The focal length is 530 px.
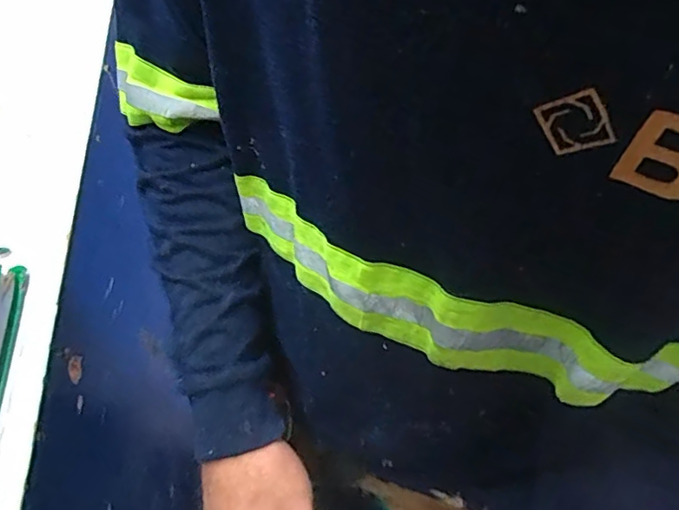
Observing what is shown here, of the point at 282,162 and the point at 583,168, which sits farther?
the point at 282,162

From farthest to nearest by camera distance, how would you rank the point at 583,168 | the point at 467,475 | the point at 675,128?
1. the point at 467,475
2. the point at 583,168
3. the point at 675,128

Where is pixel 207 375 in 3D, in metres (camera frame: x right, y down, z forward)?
(-0.080, 0.072, 0.317)

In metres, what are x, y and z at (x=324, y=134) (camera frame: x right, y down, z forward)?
(-0.008, -0.055, 0.240)

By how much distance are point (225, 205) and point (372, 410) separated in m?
0.161

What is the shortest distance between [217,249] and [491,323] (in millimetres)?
176

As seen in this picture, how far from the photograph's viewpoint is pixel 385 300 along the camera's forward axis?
0.285 metres

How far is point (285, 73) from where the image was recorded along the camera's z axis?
0.237 meters

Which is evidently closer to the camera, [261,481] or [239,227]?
[261,481]

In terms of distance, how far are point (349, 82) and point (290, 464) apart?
0.753 ft

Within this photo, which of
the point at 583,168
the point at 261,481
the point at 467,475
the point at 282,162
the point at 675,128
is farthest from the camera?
the point at 467,475

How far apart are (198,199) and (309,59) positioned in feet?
0.502

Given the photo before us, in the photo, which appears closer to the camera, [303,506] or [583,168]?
[583,168]

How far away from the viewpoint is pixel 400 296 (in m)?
0.281

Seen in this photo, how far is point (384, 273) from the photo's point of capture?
275mm

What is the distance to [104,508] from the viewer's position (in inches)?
20.10

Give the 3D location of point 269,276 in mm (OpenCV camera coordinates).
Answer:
(-49, 14, 362)

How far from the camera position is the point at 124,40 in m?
0.324

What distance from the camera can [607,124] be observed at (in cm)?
18.7

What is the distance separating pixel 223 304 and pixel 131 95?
0.477ft

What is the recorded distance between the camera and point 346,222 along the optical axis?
0.263 meters

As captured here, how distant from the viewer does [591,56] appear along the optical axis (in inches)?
7.13

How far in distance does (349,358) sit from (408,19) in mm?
195
